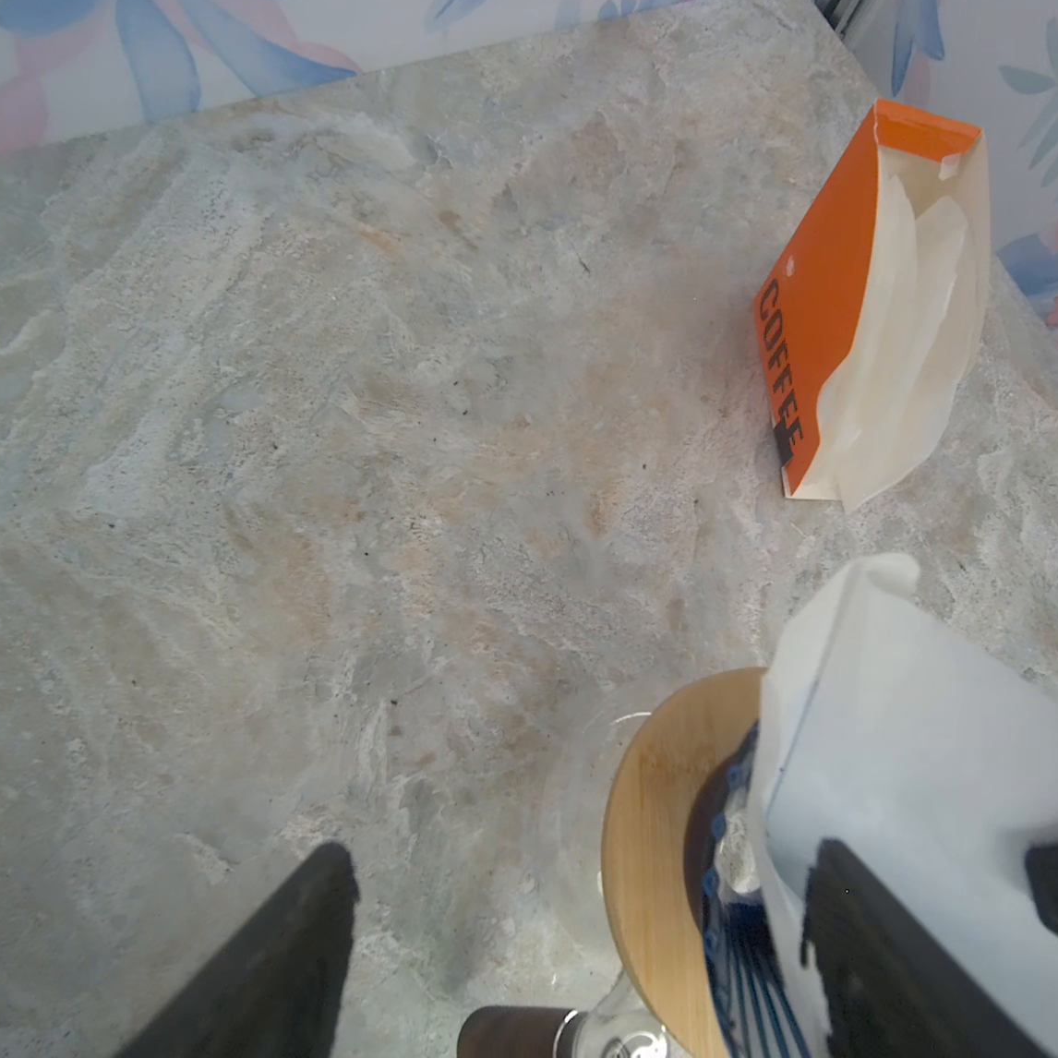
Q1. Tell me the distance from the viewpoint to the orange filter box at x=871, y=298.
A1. About 27.8 cm

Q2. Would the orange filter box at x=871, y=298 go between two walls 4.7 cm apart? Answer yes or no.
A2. No

